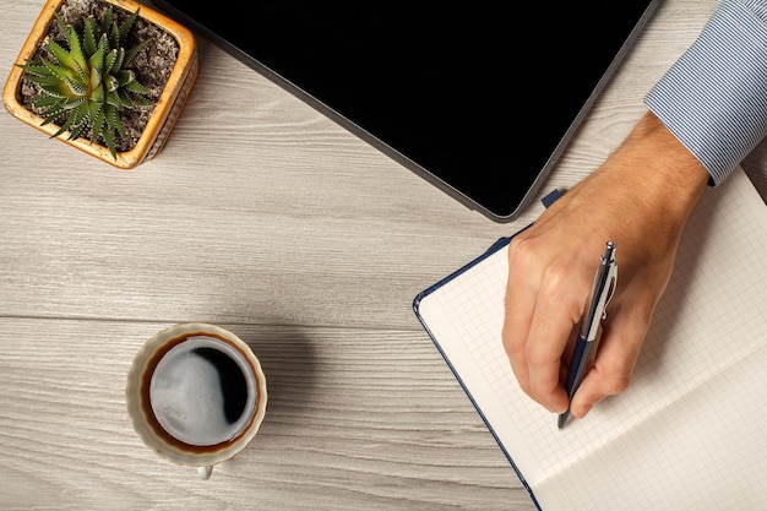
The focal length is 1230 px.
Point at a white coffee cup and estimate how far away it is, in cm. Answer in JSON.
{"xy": [196, 395], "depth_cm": 85.8}
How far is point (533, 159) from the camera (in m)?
0.848
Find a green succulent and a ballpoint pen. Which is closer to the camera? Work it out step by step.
Green succulent: pixel (88, 80), depth ≈ 82.0 cm
Ballpoint pen: pixel (592, 325), depth ≈ 72.6 cm
Comparison: 72.6 < 82.0
Answer: ballpoint pen
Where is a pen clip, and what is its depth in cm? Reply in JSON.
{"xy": [610, 288], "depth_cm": 71.5}
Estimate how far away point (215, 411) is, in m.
0.856
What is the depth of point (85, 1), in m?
0.844
